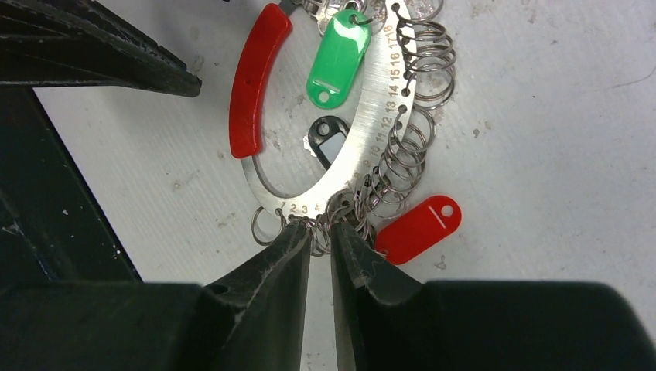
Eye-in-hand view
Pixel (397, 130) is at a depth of 16.7 cm.
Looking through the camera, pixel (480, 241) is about 17.4 cm away.
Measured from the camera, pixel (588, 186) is 16.0 cm away.
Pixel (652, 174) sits 15.3 cm from the camera.
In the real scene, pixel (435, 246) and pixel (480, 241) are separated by 2.2 cm, point to point.
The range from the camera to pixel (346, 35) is 16.2 cm.
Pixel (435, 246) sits 17.9 cm from the camera.
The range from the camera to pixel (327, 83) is 17.1 cm.
